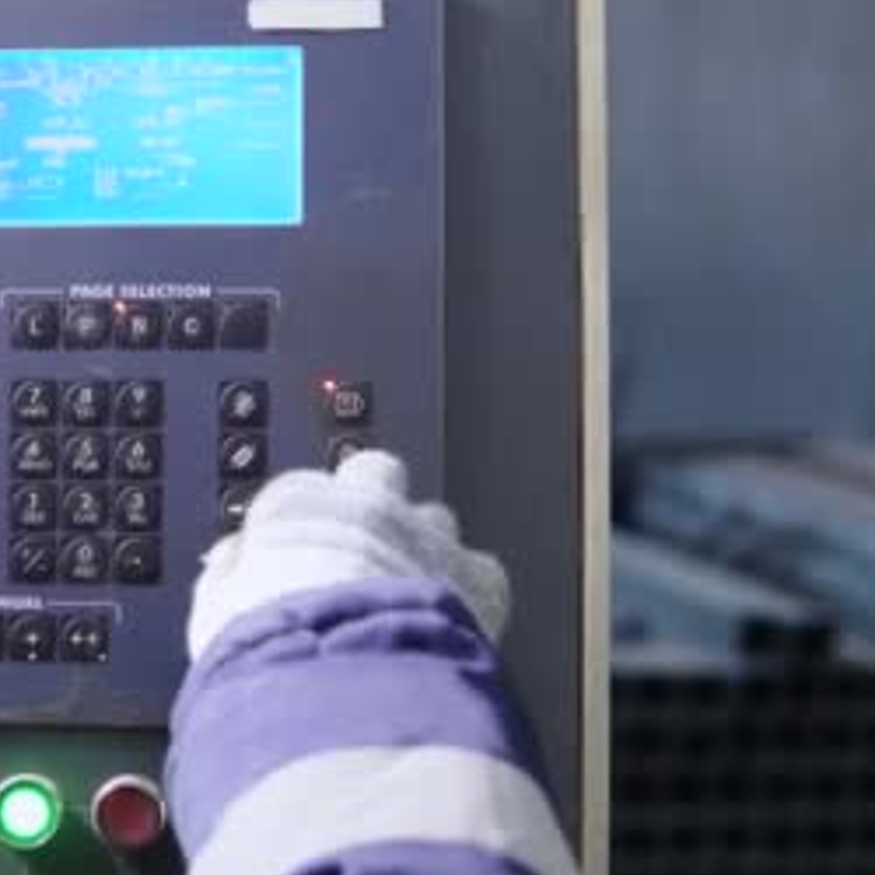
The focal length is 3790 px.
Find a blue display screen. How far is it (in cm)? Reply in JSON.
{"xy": [141, 138], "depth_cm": 150.5}
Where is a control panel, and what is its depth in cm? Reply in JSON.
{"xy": [113, 320], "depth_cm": 150.3}
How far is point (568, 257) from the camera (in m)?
1.50
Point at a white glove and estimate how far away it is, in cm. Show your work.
Position in the image: (341, 547)
Endpoints: (204, 558), (495, 558)
Apparent size = 495 - 204 = 291 px
Physical size ~ 10.9 cm
Depth = focal length * physical size / apparent size = 3790 * 10.9 / 291 = 142.0 cm
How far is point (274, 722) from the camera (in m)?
1.32
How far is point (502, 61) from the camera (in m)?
1.50
